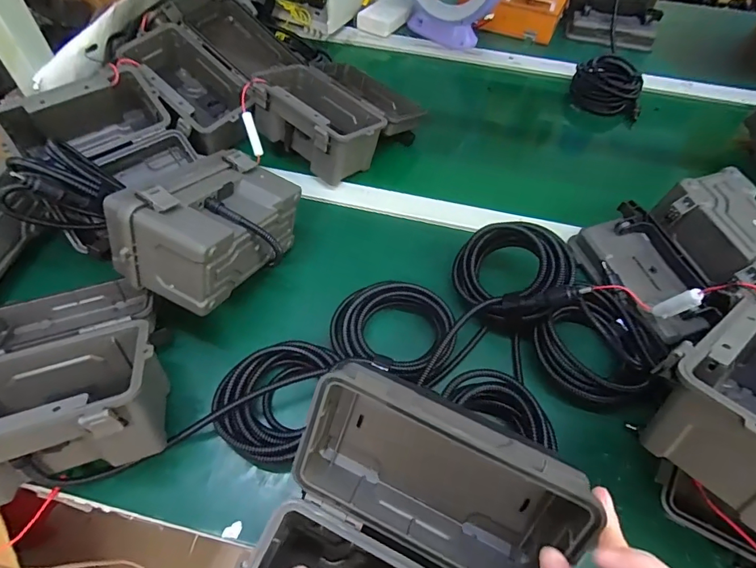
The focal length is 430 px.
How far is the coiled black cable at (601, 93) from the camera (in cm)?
75.2
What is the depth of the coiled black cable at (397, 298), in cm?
44.3
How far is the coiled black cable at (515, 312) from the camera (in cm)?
46.6
